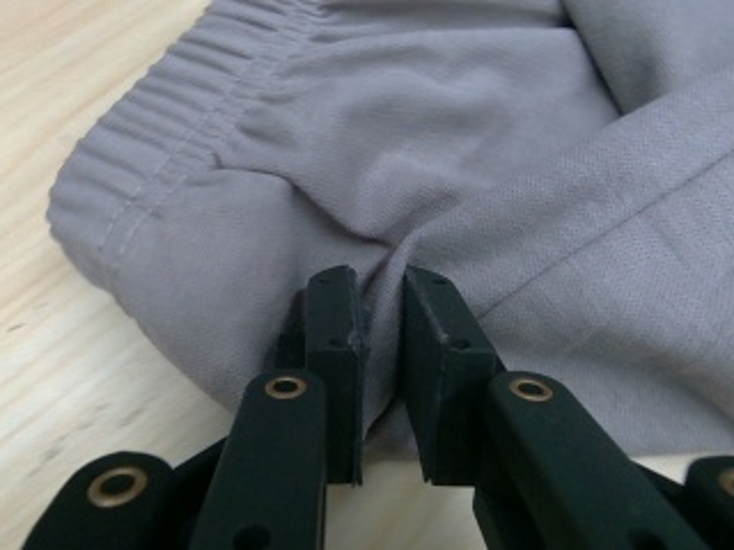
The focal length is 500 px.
- Please determine how far apart the grey cloth at column 443, row 173 and pixel column 223, row 211 are. In mm, please.
= 55
- Please report the distance between the lens and pixel column 517, row 205. In mm, please.
= 111
- If I'm looking through this camera, how far away is the grey cloth at column 443, row 173 in mm?
= 126
